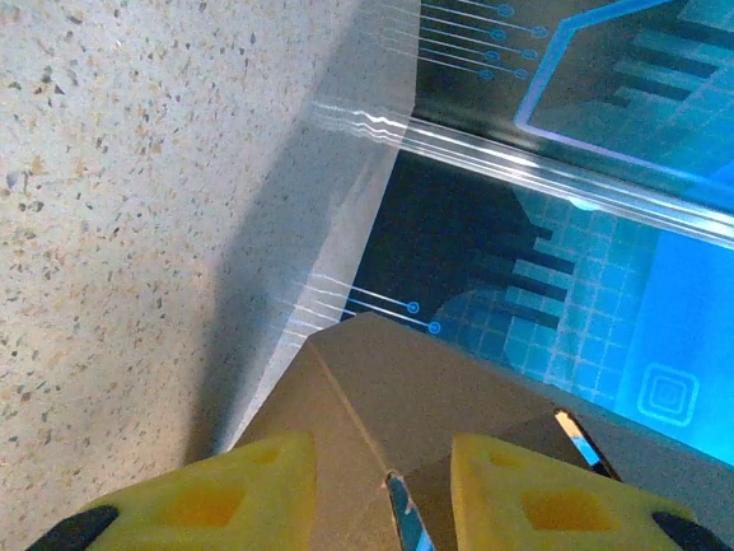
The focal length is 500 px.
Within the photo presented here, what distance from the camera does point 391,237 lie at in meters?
0.76

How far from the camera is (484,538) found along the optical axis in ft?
0.22

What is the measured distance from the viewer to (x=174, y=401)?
0.744 feet

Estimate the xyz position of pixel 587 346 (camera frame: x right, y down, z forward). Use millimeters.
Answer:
(320, 104, 711)

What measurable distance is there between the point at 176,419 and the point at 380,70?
0.33 metres

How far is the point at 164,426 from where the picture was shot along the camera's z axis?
0.731 ft

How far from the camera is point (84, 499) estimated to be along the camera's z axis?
0.18 m

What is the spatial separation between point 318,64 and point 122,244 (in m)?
0.17

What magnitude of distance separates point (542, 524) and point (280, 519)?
37 mm

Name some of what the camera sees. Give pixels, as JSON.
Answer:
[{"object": "box", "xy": [402, 381]}]

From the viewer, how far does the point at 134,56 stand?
0.13 meters

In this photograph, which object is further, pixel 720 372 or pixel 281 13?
pixel 720 372

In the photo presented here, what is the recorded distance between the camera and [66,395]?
148mm

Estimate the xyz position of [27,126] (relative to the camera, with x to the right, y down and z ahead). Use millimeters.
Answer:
(-72, -32, 106)

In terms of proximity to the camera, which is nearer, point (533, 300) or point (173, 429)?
point (173, 429)

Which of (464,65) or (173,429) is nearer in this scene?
(173,429)

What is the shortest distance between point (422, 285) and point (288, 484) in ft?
2.21

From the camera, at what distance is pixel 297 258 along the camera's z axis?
0.36 meters
